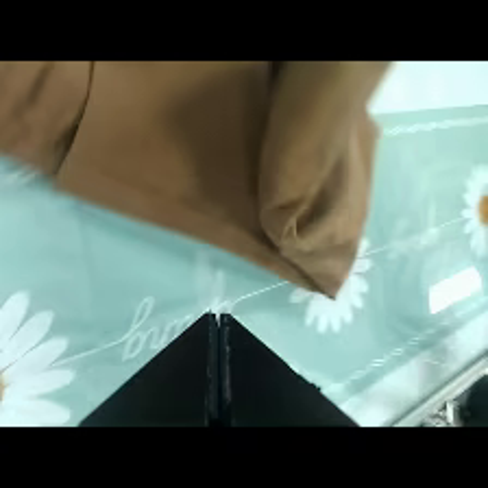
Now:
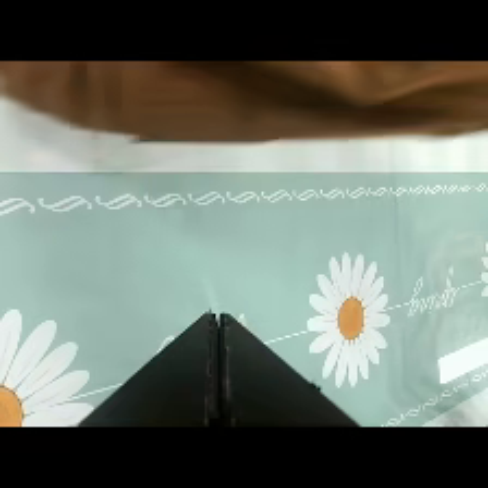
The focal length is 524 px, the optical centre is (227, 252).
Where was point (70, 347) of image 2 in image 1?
[46, 316]
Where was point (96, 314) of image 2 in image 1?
[70, 282]
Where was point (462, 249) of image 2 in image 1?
[443, 187]
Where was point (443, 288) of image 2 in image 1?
[423, 228]
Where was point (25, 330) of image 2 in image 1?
out of view
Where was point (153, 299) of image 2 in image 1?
[127, 262]
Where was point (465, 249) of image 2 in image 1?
[445, 187]
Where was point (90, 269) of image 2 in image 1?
[59, 237]
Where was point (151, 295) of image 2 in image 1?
[125, 258]
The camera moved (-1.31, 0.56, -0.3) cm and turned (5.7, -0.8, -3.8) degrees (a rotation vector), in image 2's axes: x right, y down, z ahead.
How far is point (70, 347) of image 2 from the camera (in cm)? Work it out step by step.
Same point in image 1: (46, 316)
Lens distortion: small
With the camera's turn undone = (46, 316) rotated by (-5.7, 0.8, 3.8) degrees = (46, 357)
Shift in x = 46 - 70 = -24 px
Pixels from centre = 46 - 227 = -181 px
Depth = (focal length * move right - pixels from centre * move ahead) / shift = (524 * (-1.31) - (-181) * (-0.3)) / (-24) = (-686.44 - 54.3) / (-24) = -740.74 / (-24) = 30.9 cm
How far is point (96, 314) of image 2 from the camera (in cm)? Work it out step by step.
Same point in image 1: (70, 282)
Lens distortion: small
With the camera's turn undone = (70, 282) rotated by (-5.7, 0.8, 3.8) degrees = (73, 324)
Shift in x = 73 - 96 = -23 px
Pixels from centre = 73 - 227 = -154 px
Depth = (focal length * move right - pixels from centre * move ahead) / shift = (524 * (-1.31) - (-154) * (-0.3)) / (-23) = (-686.44 - 46.2) / (-23) = -732.64 / (-23) = 31.9 cm
